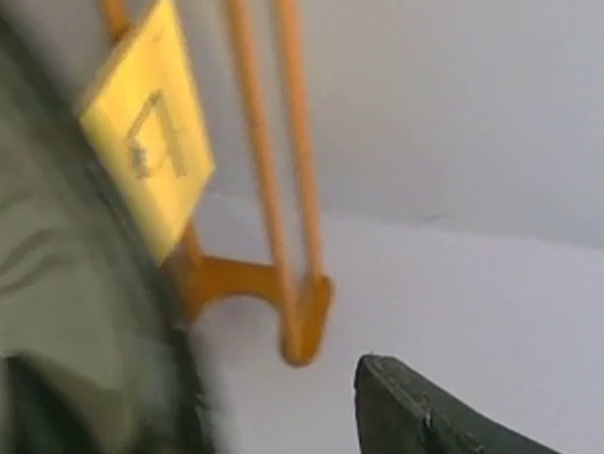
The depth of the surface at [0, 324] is 0.208 metres.
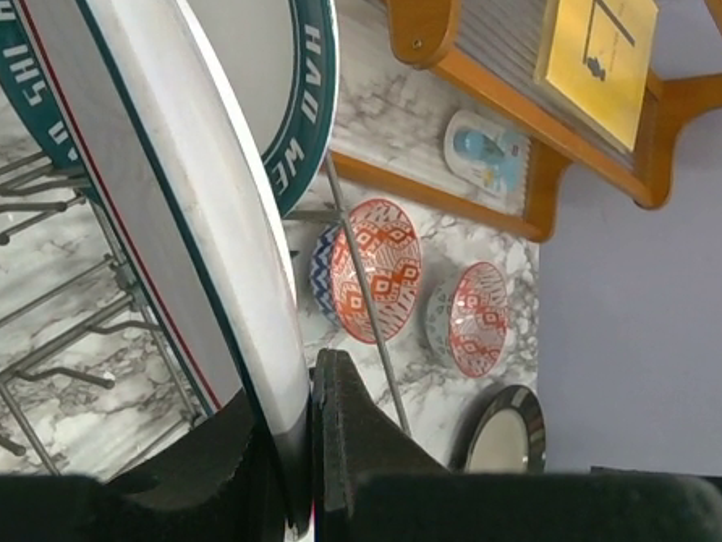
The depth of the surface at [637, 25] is 0.612 metres.
